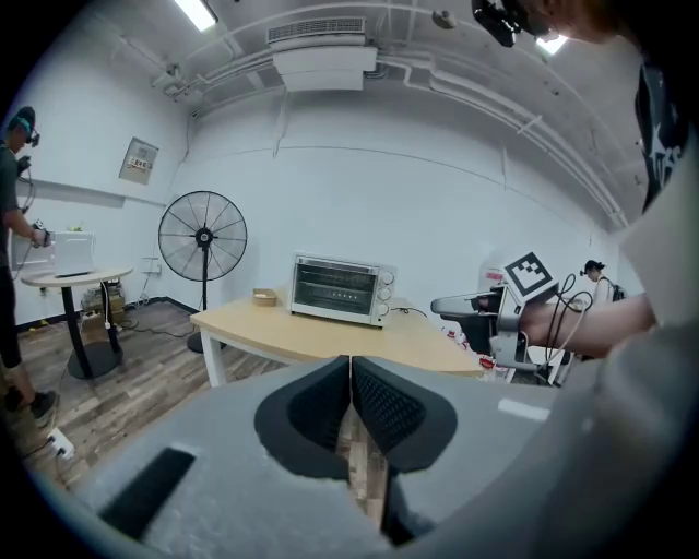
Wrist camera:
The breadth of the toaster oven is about 0.239 m.
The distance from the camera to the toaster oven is 0.680 m.
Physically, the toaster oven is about 0.410 m in length.
